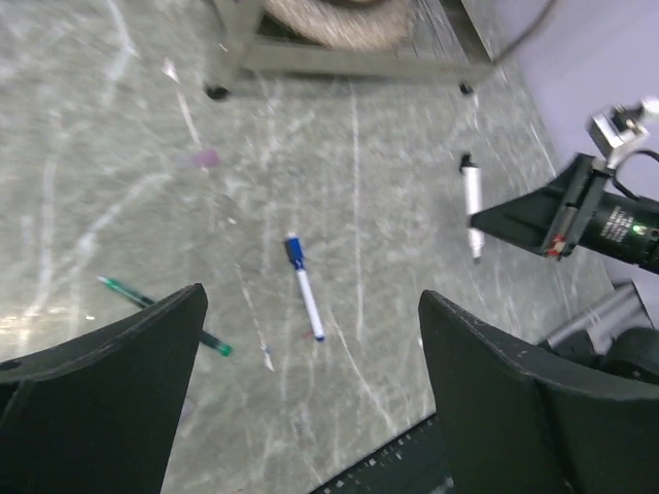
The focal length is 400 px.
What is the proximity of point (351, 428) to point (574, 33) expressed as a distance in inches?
28.00

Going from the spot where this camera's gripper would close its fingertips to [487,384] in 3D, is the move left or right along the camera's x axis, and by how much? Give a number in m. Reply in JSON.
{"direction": "right", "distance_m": 0.040}

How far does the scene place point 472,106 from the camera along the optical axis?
1.987 ft

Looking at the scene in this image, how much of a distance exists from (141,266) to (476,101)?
53.0 centimetres

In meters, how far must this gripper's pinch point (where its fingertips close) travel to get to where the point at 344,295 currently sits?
0.273

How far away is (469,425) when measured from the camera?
0.097m

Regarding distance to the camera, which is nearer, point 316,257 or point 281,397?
point 281,397

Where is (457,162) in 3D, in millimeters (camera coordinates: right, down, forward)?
(179, -121, 557)

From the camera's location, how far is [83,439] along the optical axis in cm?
7.7

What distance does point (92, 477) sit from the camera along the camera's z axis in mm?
82

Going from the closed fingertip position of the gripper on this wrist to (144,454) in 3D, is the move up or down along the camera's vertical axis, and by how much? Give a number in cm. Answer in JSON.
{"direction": "down", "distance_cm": 3.5}

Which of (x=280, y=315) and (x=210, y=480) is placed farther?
(x=280, y=315)

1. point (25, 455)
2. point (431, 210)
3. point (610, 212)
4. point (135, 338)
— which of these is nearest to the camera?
point (25, 455)

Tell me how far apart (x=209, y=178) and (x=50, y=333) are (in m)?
0.182

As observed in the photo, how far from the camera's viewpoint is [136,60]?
1.243 ft

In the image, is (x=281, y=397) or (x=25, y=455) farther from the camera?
(x=281, y=397)

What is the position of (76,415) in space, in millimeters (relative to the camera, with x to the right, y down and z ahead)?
(-47, 31, 75)

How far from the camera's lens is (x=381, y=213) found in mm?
470

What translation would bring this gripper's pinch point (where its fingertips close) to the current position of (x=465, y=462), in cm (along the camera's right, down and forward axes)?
(4.0, 3.5, -5.0)

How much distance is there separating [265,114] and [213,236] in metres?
0.150

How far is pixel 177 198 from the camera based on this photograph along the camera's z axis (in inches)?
14.35

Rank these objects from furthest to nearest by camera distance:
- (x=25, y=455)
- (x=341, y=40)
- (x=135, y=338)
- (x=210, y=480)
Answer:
1. (x=341, y=40)
2. (x=210, y=480)
3. (x=135, y=338)
4. (x=25, y=455)

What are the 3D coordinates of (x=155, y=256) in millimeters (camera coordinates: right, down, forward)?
(-147, 6, 343)

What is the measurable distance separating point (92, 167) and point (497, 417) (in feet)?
1.188

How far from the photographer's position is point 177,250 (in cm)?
35.3

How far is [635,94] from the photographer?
2.023 ft

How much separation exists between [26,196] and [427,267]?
0.399 m
